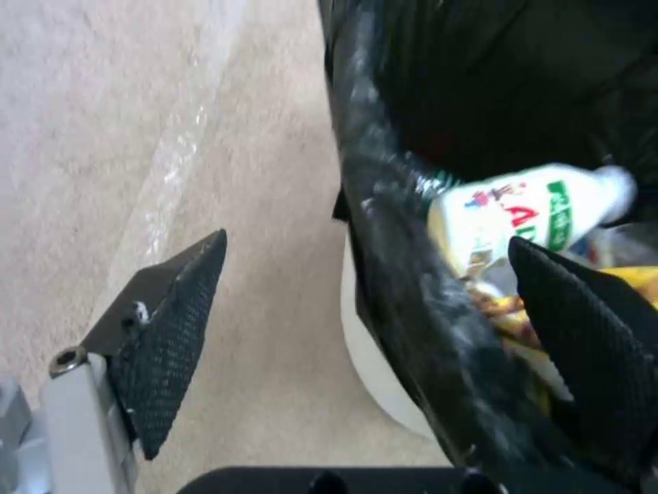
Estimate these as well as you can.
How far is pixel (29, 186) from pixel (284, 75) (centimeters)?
~31.4 cm
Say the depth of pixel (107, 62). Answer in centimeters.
I'd estimate 42.7 cm.
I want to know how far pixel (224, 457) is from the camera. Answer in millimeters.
The depth is 324 mm.
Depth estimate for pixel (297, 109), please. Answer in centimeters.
It's roughly 42.9 cm from the lens.
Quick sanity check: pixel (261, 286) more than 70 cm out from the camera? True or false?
False
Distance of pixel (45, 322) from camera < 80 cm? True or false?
True
